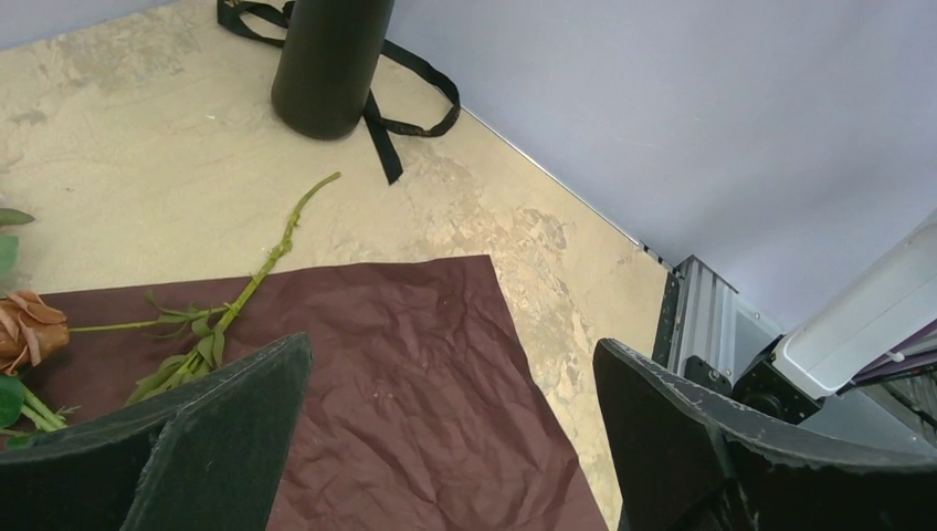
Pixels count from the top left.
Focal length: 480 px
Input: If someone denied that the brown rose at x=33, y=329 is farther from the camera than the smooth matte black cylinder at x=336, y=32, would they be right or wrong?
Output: right
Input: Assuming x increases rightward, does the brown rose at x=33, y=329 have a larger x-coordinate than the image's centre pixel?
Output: no
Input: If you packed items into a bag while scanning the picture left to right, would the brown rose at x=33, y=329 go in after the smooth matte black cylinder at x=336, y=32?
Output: no
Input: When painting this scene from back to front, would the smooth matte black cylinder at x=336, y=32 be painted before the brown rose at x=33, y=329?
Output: yes
